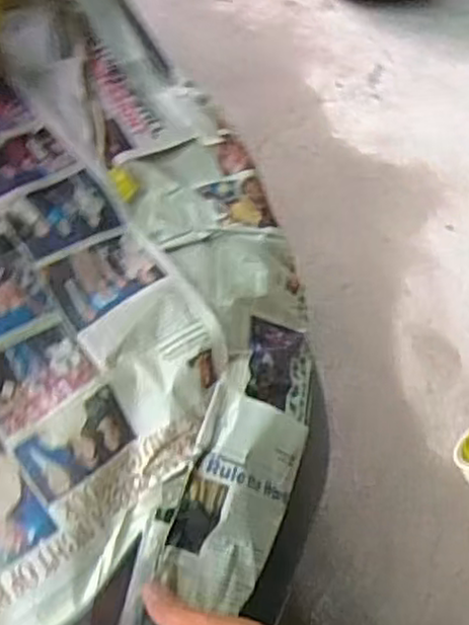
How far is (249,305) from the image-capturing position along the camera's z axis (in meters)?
0.629

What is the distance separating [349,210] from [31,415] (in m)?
1.388

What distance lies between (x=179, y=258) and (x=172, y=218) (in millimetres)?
50

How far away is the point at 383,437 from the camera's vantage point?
4.539 feet

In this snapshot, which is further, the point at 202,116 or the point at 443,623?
the point at 443,623

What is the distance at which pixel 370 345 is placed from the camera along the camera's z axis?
62.09 inches

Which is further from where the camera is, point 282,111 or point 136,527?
point 282,111

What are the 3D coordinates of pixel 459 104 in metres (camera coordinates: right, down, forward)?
(0.637, -0.588, 2.090)

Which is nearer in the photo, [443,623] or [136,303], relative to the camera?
[136,303]

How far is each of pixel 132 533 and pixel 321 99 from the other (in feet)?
5.683

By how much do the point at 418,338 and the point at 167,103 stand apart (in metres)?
1.044

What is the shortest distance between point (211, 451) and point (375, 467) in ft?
2.751

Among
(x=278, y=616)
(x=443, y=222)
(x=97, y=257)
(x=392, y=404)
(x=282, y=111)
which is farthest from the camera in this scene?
(x=282, y=111)

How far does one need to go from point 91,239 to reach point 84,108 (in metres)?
0.151

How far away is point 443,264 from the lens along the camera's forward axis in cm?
171.3

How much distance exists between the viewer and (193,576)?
22.06 inches

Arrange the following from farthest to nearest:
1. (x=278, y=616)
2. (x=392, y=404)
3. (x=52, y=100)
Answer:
(x=392, y=404), (x=278, y=616), (x=52, y=100)

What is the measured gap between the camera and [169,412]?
0.553 metres

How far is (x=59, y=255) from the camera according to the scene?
59.2cm

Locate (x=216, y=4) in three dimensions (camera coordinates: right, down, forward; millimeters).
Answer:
(-58, -975, 2331)

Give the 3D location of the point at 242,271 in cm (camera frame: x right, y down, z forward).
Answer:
(0.7, -3.5, 63.8)

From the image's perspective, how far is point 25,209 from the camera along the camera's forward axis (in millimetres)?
608

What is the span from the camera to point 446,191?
1.852m
